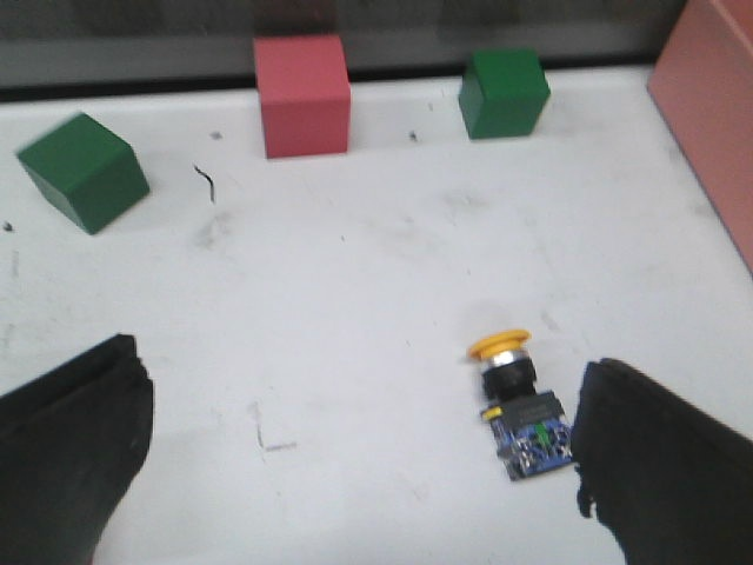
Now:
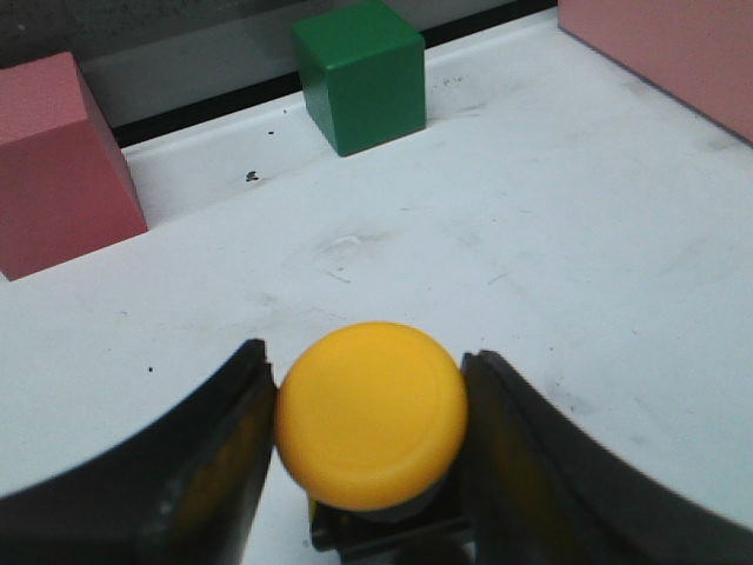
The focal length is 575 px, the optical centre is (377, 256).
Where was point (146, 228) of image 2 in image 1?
[345, 152]
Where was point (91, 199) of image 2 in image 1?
[329, 133]
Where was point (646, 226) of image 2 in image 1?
[632, 248]
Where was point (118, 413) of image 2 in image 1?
[326, 256]
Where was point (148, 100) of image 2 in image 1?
[362, 63]
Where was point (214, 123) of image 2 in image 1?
[395, 87]
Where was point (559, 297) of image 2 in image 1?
[566, 271]
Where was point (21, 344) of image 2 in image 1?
[277, 202]
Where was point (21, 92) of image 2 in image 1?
[311, 61]
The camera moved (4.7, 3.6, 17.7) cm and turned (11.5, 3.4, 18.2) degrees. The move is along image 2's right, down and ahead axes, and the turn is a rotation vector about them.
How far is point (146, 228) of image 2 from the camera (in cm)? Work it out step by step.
Match in image 1: (345, 152)
Lens distortion: small
With the camera's turn undone = (345, 152) rotated by (-11.5, -3.4, -18.2) degrees = (299, 287)
Shift in x = 299 - 146 = 153 px
Pixels from centre = 299 - 377 = -78 px
Depth = (focal length · move right - pixels from centre · move ahead) / shift = (575 · 4.7 - (-78) · 17.7) / 153 = (2702.5 - (-1380.6)) / 153 = 4083.1 / 153 = 26.7 cm
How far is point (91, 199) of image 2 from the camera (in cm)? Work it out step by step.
Match in image 1: (329, 133)
Lens distortion: small
With the camera's turn undone = (329, 133) rotated by (-11.5, -3.4, -18.2) degrees = (278, 274)
Shift in x = 278 - 91 = 187 px
Pixels from centre = 278 - 377 = -99 px
Depth = (focal length · move right - pixels from centre · move ahead) / shift = (575 · 4.7 - (-99) · 17.7) / 187 = (2702.5 - (-1752.3)) / 187 = 4454.8 / 187 = 23.8 cm
